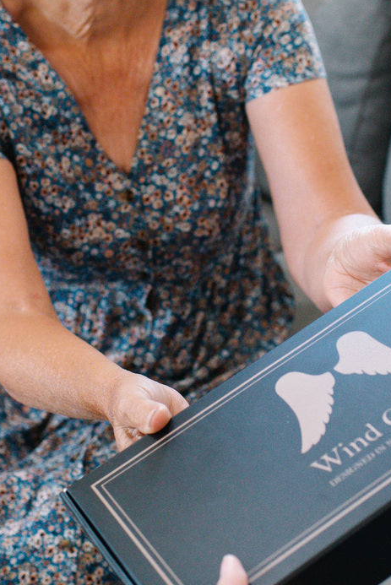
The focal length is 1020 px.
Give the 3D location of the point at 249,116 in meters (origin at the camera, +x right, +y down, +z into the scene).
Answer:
(0.07, -0.23, 1.30)

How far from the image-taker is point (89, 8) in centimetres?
129

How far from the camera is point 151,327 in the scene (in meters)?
1.38

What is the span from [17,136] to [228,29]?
1.00ft

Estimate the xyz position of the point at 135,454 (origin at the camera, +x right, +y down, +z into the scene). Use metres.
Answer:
(-0.05, 0.14, 0.86)

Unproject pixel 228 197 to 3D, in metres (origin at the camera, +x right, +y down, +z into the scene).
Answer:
(0.04, -0.13, 1.37)

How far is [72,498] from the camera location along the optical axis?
0.85 meters

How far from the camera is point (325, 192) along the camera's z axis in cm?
124

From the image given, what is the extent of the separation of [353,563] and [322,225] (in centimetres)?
54

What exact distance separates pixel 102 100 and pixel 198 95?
12 centimetres

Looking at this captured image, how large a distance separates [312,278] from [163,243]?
9.7 inches

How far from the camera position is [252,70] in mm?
1291

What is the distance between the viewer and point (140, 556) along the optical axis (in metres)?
0.78

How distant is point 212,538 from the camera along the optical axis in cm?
77

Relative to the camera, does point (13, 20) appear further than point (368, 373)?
Yes

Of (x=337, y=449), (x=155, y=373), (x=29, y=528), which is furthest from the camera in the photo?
(x=155, y=373)

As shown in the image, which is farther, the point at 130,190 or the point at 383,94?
the point at 383,94

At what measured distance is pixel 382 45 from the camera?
60.2 inches

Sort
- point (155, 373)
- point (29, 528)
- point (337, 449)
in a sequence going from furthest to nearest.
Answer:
point (155, 373), point (29, 528), point (337, 449)

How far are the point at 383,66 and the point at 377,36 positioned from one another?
0.05 meters

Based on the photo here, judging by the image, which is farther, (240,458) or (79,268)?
(79,268)

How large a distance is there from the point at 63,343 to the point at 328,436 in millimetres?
396

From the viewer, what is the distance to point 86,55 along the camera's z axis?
1.33 metres
